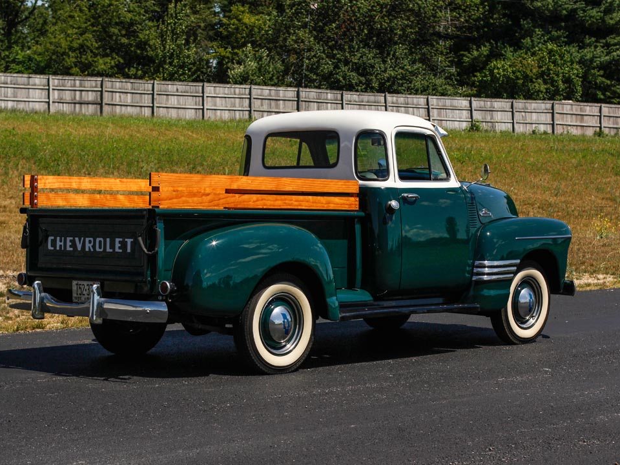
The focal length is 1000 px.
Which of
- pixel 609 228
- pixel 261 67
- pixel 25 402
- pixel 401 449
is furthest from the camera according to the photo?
pixel 261 67

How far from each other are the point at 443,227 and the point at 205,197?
277 centimetres

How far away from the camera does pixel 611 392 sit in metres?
7.52

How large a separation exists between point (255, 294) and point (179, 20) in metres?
51.8

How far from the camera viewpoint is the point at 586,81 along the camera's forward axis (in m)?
59.2

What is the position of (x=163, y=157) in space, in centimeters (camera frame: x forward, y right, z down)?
(3284, -485, -248)

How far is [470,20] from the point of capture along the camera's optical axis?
61.8 meters

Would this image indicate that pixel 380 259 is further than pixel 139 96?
No

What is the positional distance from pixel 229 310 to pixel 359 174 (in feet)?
7.66

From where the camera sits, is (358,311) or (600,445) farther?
(358,311)

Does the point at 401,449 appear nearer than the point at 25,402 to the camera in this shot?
Yes

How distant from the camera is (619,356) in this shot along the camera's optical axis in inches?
364

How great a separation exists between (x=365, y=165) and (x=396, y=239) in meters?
0.83

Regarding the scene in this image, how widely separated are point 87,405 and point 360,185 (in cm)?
350

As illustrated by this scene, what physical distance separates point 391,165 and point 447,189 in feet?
2.25

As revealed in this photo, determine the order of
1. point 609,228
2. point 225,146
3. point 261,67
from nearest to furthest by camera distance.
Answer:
point 609,228
point 225,146
point 261,67

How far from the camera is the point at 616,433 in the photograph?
6295 mm

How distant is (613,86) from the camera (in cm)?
5885

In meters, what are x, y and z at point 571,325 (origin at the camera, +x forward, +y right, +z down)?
(11.58, 3.04, 1.08)

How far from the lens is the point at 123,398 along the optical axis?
716cm

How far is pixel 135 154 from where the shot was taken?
32.7 m

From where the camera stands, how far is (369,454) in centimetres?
566

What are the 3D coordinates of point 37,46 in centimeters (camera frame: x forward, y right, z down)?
(6172, -1695, -1157)
